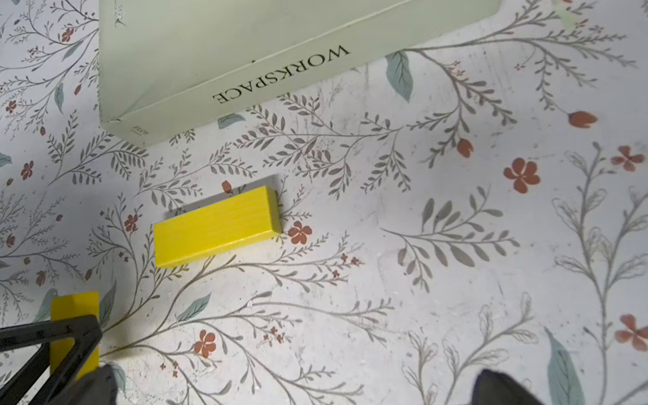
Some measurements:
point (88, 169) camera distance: 311 mm
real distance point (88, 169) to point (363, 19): 255 mm
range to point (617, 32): 208 mm
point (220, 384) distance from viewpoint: 237 mm
